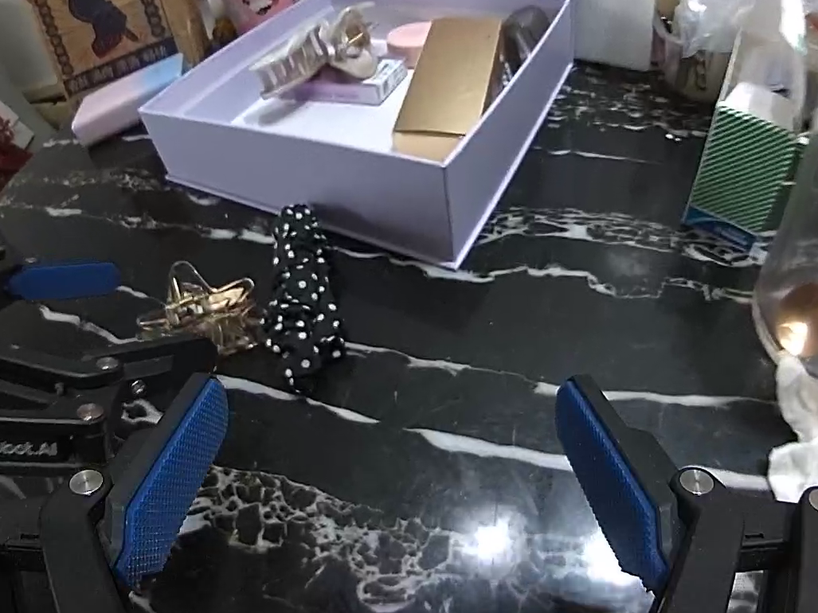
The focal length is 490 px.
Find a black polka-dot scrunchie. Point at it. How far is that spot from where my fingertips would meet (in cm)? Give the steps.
Where the fingertips would meet: pixel (396, 379), depth ≈ 12.9 cm
Black polka-dot scrunchie: pixel (302, 313), depth ≈ 19.5 cm
Ahead = object depth − fingertip depth = 19.5 − 12.9 = 6.6 cm
Right of the fingertips ≈ -3.8 cm
Down from the fingertips ≈ -0.8 cm
Distance = √(ahead² + right² + down²) = √(6.6² + (-3.8)² + (-0.8)²) = 7.7 cm
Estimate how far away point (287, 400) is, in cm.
19.4
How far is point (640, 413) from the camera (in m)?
0.162
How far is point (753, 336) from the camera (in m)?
0.171
